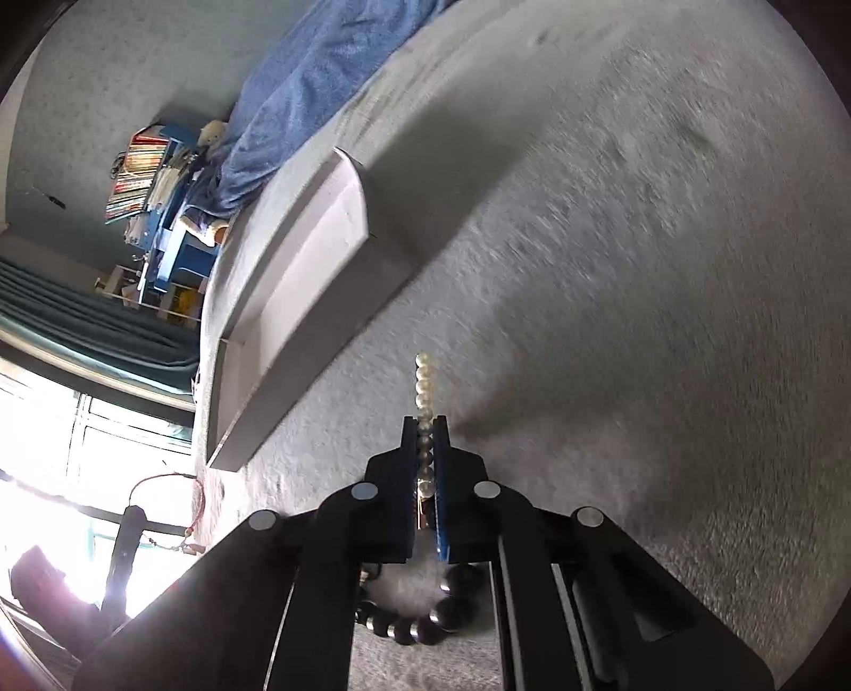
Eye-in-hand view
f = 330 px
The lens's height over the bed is 10.1 cm.
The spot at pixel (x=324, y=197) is 1.8 cm above the bed.
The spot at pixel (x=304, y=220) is 2.0 cm above the bed.
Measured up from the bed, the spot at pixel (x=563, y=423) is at 0.0 cm.
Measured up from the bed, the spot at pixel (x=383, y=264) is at 2.0 cm.
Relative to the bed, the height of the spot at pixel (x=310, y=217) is 1.7 cm.
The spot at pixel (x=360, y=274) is 2.6 cm above the bed.
